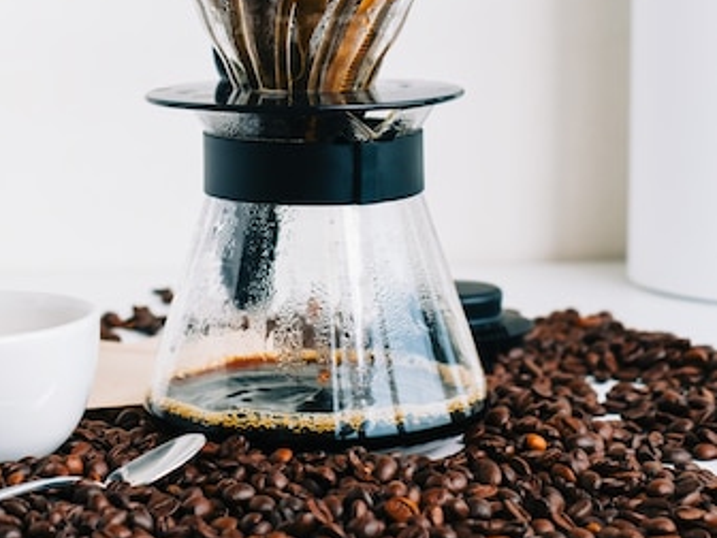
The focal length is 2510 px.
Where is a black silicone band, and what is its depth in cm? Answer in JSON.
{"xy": [314, 171], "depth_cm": 92.8}
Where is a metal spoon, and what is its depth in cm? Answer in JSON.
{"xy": [124, 472], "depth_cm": 89.6}
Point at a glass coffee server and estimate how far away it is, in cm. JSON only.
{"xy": [310, 169], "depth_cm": 92.7}
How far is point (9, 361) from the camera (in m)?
0.887
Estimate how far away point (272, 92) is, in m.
0.952
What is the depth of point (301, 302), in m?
0.930
